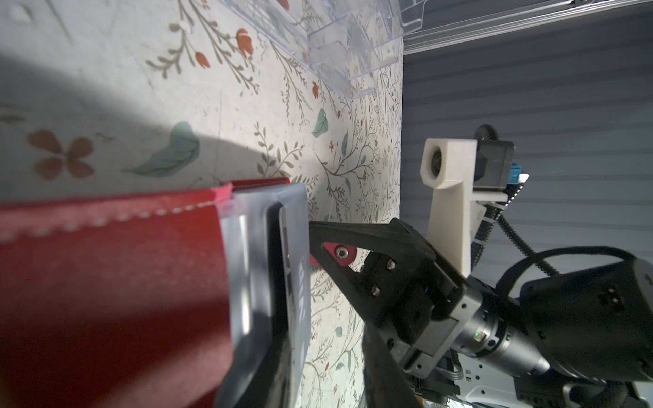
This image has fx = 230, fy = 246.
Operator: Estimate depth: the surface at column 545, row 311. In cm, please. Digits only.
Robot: 15
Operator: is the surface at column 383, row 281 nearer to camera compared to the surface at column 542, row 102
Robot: yes
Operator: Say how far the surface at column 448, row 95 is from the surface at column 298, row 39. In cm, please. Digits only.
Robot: 69
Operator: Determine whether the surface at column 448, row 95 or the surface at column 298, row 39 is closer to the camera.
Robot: surface at column 298, row 39
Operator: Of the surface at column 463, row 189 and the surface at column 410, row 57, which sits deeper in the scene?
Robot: surface at column 410, row 57
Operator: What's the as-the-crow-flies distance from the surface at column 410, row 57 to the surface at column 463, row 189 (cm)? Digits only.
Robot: 75
